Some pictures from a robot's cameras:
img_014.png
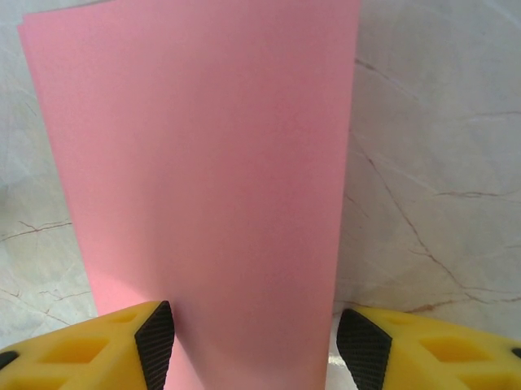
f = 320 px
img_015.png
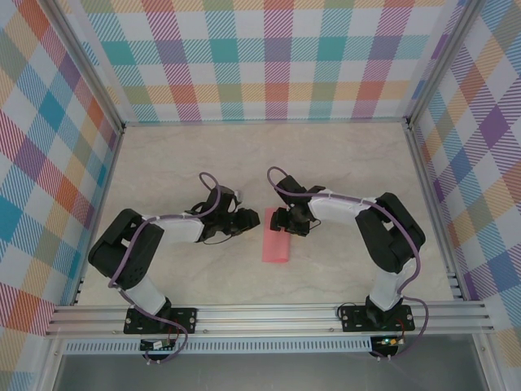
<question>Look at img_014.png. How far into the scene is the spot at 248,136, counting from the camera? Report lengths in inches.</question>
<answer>2.6</answer>
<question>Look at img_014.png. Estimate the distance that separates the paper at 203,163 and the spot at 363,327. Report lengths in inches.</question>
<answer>2.1</answer>
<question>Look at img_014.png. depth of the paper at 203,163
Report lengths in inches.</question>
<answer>2.8</answer>
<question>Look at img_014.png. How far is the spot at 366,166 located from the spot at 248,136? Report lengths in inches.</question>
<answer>1.0</answer>
